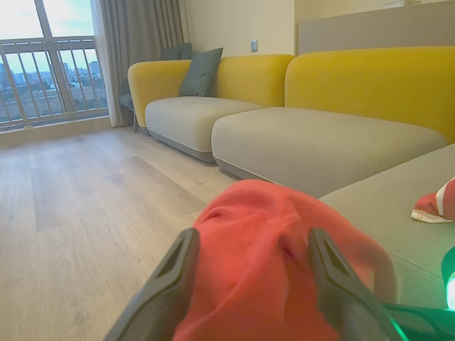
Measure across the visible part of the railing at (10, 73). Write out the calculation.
True span ~ 85.6 cm
Edge pixels: (6, 40), (17, 126)
Span in the image = sqrt((17 - 6)**2 + (126 - 40)**2) = 87 px
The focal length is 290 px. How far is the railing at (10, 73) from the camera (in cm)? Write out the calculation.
Distance = focal length * true span / span in the image = 290 * 85.6 / 87 = 285.3 cm
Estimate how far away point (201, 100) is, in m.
2.330
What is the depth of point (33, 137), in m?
3.014
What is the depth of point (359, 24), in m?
1.766
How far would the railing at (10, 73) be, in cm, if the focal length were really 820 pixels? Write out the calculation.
Distance = focal length * true span / span in the image = 820 * 85.6 / 87 = 806.8 cm
